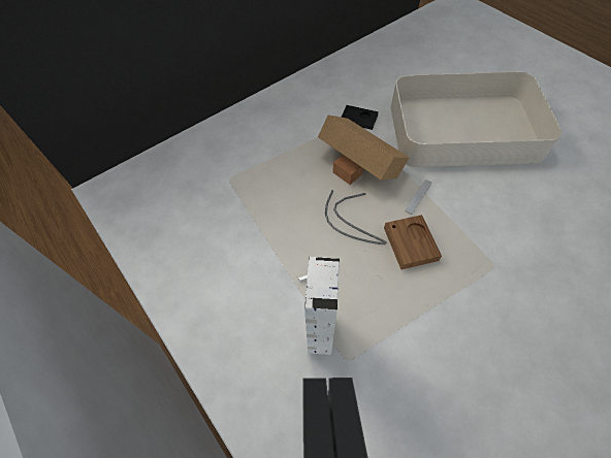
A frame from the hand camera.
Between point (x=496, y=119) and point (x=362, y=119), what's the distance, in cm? 27.8
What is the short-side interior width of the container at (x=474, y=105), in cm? 18.9
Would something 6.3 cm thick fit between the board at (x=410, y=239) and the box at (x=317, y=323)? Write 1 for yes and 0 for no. 1
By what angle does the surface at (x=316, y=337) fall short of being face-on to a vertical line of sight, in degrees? 90
